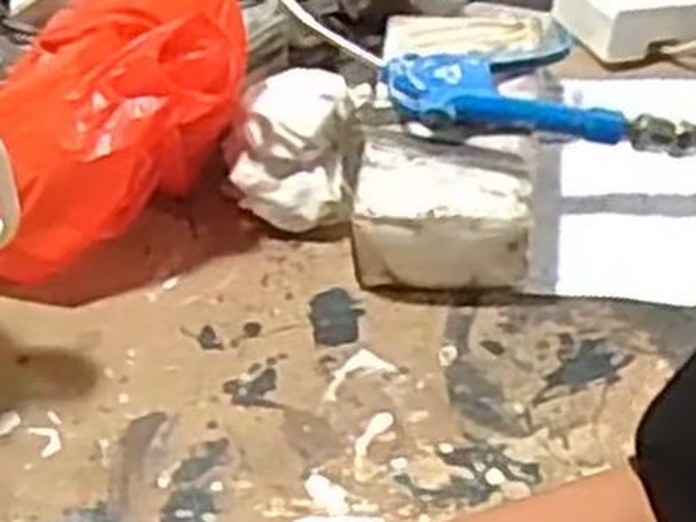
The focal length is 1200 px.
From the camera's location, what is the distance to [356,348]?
0.683 meters

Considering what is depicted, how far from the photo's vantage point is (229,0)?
2.343 ft

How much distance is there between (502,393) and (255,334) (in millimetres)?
142

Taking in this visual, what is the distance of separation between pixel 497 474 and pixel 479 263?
0.126 m

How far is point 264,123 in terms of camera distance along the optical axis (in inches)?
28.61

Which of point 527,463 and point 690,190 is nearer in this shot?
point 527,463

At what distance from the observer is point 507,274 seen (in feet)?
2.268

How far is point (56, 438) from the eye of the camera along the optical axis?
2.132 ft

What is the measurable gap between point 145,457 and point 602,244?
0.298 meters

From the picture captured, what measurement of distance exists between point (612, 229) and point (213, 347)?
246mm

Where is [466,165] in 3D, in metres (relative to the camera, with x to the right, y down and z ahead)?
(0.066, -0.054, 0.697)

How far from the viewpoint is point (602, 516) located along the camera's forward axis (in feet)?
1.272

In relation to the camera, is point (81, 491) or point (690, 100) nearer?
point (81, 491)

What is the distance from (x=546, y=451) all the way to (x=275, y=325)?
6.61 inches

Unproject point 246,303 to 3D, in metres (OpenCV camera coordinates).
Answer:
(-0.060, 0.025, 0.712)

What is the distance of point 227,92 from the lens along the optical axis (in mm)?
719

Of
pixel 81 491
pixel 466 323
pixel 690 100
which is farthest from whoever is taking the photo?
pixel 690 100

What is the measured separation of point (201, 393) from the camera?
0.667m

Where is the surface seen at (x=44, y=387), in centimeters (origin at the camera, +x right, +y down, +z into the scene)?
(-17.3, 7.3, 67.3)

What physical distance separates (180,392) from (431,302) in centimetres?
15.2

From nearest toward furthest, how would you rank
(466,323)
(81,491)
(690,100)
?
(81,491), (466,323), (690,100)

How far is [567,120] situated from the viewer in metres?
0.709
